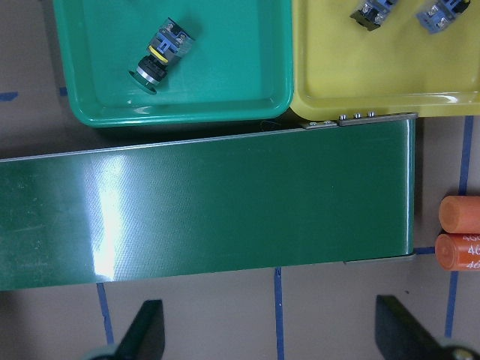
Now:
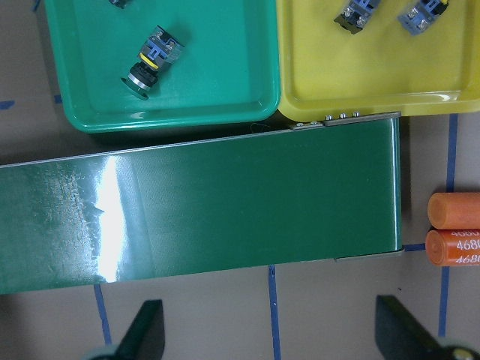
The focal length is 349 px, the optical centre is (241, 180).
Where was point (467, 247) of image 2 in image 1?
[478, 252]
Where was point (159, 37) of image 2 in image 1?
[169, 29]
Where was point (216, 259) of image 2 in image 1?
[223, 259]
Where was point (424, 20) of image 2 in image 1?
[444, 18]
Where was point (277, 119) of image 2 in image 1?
[289, 117]
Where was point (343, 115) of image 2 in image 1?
[357, 115]
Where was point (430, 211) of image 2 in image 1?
[441, 215]
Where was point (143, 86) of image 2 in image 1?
[152, 80]
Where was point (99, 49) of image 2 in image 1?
[106, 41]
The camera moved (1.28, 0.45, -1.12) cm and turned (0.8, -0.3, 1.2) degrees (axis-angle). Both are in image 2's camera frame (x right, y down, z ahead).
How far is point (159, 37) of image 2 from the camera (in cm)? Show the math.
Match in image 1: (169, 29)
Lens distortion: small
Without the rotation = (169, 29) rotated by (-0.8, 0.3, -1.2) degrees = (168, 36)
Disparity in x = 168 - 159 = 9 px, too small to triangulate
Depth by eye ≈ 37.8 cm
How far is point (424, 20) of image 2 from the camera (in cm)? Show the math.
Match in image 1: (444, 18)
Lens distortion: small
Without the rotation = (444, 18) rotated by (-0.8, 0.3, -1.2) degrees = (442, 19)
Disparity in x = 442 - 424 = 18 px
Pixels from centre = 442 - 241 = 201 px
Depth = (focal length · move right - pixels from centre · move ahead) / disparity = (349 · 1.28 - 201 · (-1.12)) / 18 = (446.72 - (-225.12)) / 18 = 671.84 / 18 = 37.3 cm
